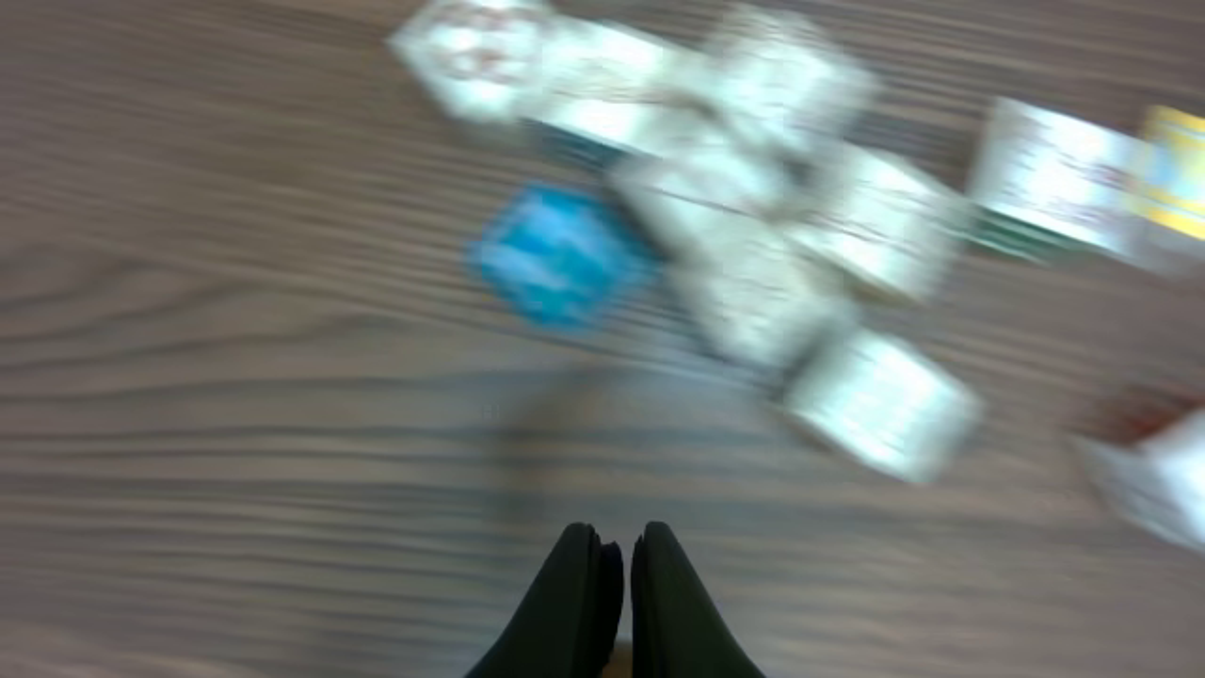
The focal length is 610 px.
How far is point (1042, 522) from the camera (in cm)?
18.8
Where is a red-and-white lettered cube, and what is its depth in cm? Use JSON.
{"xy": [784, 85], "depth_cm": 16.0}
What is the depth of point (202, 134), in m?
0.19
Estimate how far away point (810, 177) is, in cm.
16.7
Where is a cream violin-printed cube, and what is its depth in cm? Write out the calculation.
Pixel: (872, 402)
Endpoints: (848, 453), (919, 355)
Size in pixels = sqrt((919 - 848)^2 + (453 - 355)^2) = 121 px
Actual size ≈ 3.2 cm
Distance from the camera = focal length * actual size / size in pixels = 610 * 3.2 / 121 = 16.1 cm
